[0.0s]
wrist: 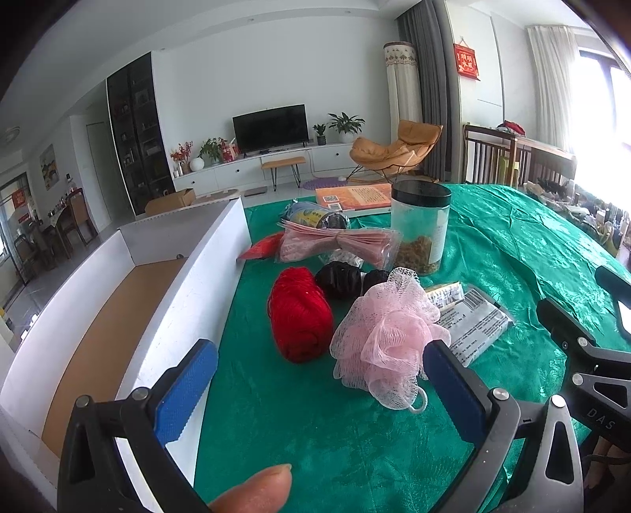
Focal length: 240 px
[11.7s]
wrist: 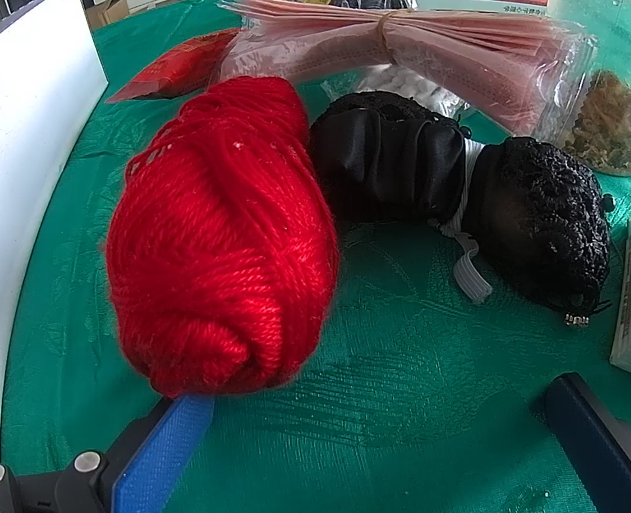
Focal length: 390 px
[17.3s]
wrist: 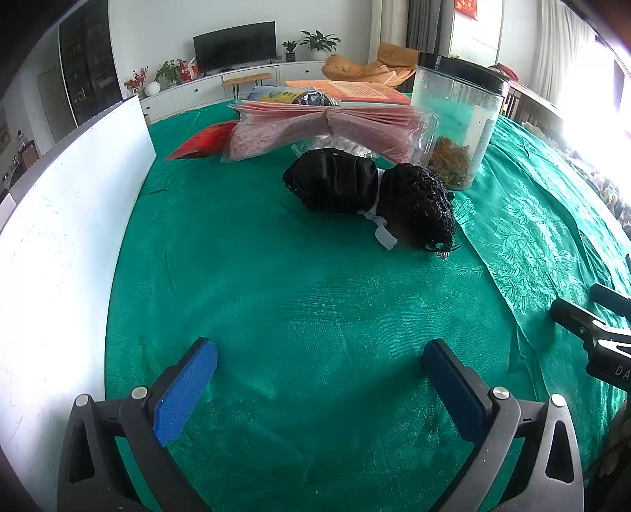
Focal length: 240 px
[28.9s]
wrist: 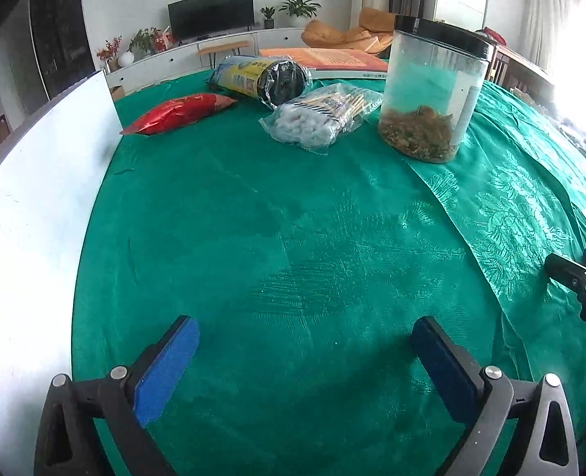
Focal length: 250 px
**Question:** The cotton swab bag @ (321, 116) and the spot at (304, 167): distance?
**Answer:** Looks like 4.6 cm.

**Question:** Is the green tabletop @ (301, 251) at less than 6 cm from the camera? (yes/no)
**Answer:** No

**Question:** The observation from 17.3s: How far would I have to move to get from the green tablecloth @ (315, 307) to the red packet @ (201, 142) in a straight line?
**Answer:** Estimated: 19.5 cm.

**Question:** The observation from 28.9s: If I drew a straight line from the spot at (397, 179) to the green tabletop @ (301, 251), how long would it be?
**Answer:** The distance is about 9.7 cm.

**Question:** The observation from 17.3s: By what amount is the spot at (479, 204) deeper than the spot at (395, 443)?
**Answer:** Around 10.1 cm deeper.

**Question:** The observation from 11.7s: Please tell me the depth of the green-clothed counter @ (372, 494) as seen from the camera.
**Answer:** Depth: 9.4 cm.

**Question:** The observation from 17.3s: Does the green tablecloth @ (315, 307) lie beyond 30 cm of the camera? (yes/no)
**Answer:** No

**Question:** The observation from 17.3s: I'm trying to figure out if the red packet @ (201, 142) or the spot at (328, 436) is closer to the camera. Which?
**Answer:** It looks like the spot at (328, 436) is nearer.

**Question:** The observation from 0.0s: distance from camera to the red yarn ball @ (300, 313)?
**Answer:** About 22.8 cm from the camera.

